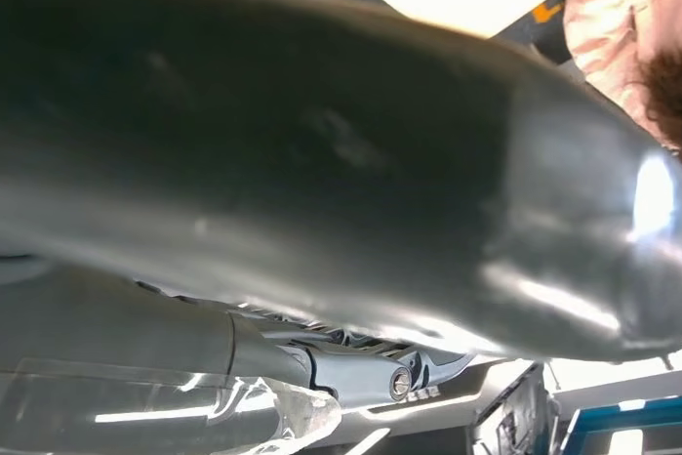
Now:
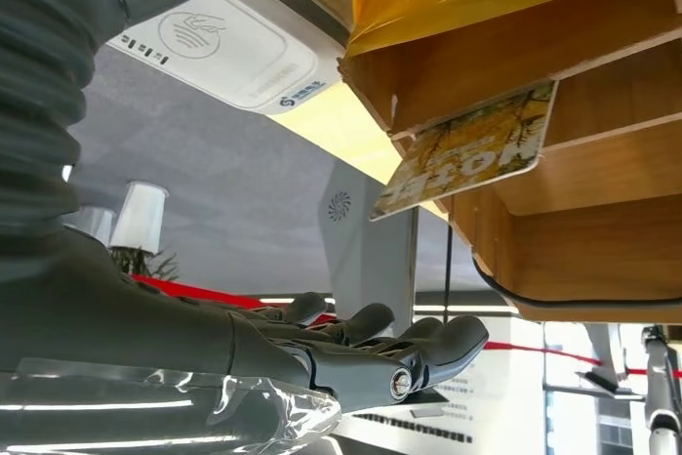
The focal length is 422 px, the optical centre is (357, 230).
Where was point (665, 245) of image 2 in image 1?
out of view
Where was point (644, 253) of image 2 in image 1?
out of view
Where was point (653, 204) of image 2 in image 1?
out of view
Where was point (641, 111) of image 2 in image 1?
out of view
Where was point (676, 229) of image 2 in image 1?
out of view
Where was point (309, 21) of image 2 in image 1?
out of view
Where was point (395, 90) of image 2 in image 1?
out of view
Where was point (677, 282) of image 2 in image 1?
out of view
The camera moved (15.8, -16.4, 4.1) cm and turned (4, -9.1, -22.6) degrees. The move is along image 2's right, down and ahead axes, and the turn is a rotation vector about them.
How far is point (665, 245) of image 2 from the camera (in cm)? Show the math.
Match in image 1: out of view, so can't triangulate
Depth by eye: about 20.2 cm
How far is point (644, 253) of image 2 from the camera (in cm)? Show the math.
Match in image 1: out of view, so can't triangulate
Depth by eye: about 20.7 cm
